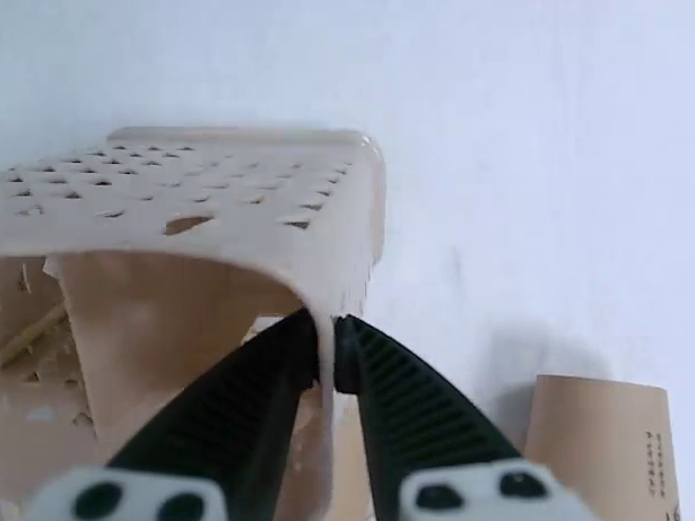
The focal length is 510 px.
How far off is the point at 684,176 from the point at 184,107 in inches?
11.05

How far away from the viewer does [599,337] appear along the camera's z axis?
261 millimetres

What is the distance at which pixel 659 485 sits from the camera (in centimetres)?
19.7

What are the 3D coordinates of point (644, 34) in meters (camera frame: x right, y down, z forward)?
(0.164, -0.124, 0.278)

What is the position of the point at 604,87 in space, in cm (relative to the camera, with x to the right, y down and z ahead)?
(14.0, -9.4, 27.8)

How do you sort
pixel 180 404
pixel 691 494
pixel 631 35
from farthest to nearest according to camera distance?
1. pixel 631 35
2. pixel 691 494
3. pixel 180 404

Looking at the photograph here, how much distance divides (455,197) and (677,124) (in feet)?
0.404

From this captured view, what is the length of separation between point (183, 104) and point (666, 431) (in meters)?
0.297

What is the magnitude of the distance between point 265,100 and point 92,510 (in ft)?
0.864

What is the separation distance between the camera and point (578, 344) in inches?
10.32

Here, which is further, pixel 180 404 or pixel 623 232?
pixel 623 232

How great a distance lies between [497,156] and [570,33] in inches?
3.17

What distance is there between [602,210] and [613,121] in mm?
50

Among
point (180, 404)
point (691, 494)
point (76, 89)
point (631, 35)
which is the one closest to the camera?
point (180, 404)

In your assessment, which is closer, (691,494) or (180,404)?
(180,404)

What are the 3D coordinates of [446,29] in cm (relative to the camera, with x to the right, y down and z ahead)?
(5.7, -13.2, 29.2)

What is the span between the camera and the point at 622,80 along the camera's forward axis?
0.277m

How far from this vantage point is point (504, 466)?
0.081 meters

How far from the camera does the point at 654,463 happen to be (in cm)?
20.0

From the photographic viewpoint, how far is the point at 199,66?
0.308 metres

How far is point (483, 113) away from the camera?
11.18 inches

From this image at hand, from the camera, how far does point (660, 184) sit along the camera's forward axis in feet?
0.879
